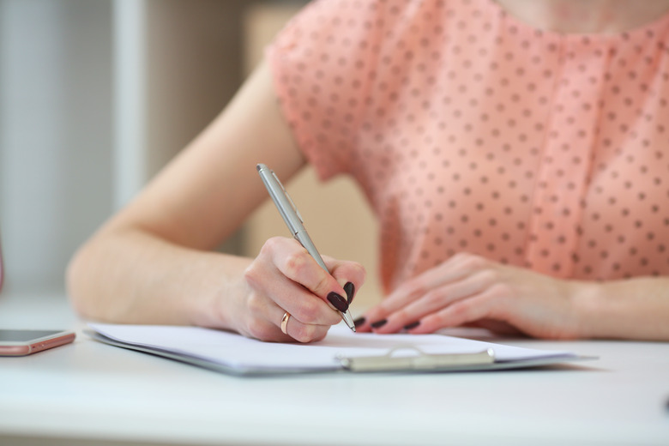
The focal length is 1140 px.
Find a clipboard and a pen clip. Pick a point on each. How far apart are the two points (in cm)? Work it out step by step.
Clipboard: at (324, 352), depth ≈ 76.5 cm
Pen clip: at (288, 197), depth ≈ 80.0 cm
Offset in the image plane ≈ 10.8 cm
Depth offset = 80.0 - 76.5 = 3.5 cm
Total distance = sqrt(offset in the image plane^2 + depth offset^2) = sqrt(10.8^2 + 3.5^2) = 11.4 cm
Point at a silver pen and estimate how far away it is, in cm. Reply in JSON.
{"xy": [295, 222], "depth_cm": 79.2}
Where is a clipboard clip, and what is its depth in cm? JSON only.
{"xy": [417, 360], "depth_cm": 72.5}
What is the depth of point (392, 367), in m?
0.72
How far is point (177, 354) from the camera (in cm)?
75.4
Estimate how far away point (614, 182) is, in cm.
116.5
